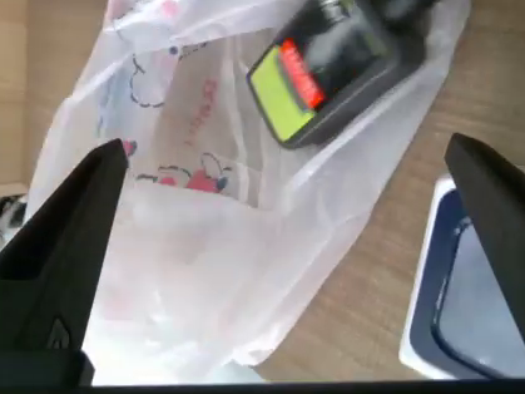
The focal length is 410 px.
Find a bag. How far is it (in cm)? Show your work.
Position in the image: (243, 212)
Opposite edges: (71, 96), (368, 215)
Size in the image = √((368 - 71)² + (215 - 96)²) = 320 px
Real size ≈ 21.1 cm
Depth = focal length · real size / size in the image = 410 · 21.1 / 320 = 27.0 cm
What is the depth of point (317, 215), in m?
0.240
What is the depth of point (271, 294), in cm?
24.3
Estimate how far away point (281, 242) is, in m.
0.246
